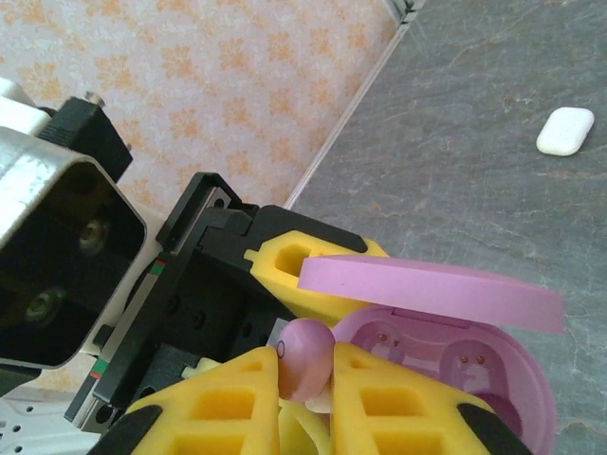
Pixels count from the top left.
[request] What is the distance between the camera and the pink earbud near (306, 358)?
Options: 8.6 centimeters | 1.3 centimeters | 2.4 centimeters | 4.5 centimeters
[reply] 8.6 centimeters
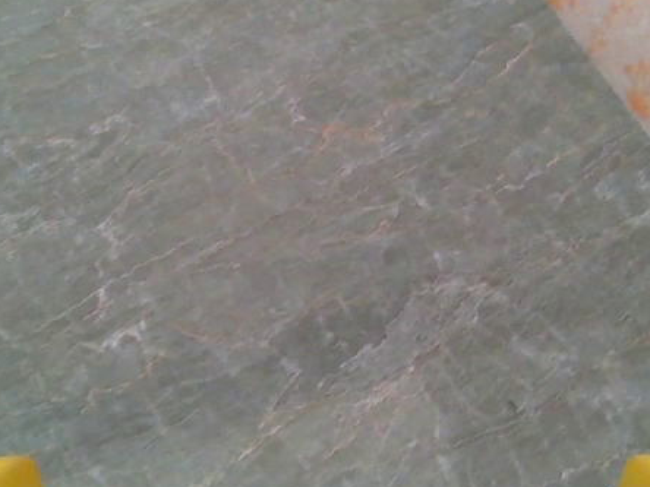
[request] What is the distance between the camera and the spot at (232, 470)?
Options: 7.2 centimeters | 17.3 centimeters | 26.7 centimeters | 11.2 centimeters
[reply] 26.7 centimeters
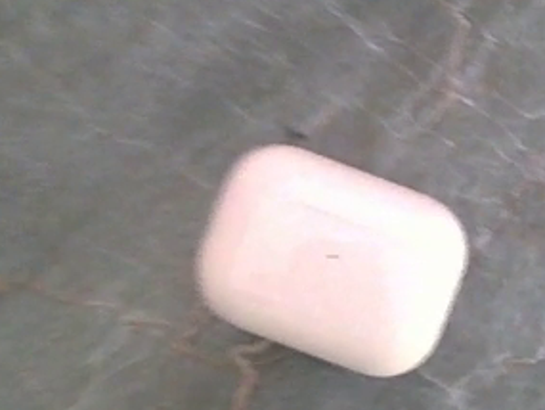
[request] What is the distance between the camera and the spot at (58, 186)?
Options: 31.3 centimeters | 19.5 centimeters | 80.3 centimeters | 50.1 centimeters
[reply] 19.5 centimeters
